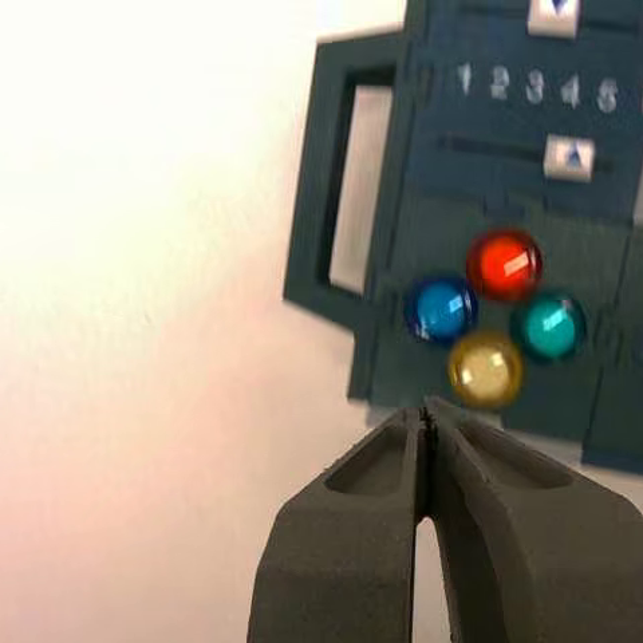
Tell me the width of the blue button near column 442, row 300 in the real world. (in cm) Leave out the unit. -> 3.0
